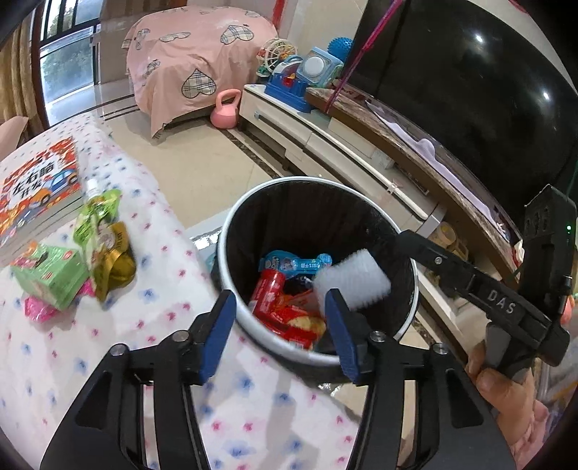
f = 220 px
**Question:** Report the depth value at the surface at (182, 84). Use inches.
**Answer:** Roughly 36.8 inches

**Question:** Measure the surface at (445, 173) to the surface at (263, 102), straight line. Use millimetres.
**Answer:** Roughly 933 millimetres

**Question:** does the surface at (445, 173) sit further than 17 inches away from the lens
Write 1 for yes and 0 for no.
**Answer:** 1

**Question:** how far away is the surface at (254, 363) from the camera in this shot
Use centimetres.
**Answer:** Roughly 14.9 centimetres

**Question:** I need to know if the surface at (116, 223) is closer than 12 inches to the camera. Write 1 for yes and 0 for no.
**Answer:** 1

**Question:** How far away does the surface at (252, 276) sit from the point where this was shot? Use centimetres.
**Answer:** Roughly 30.9 centimetres

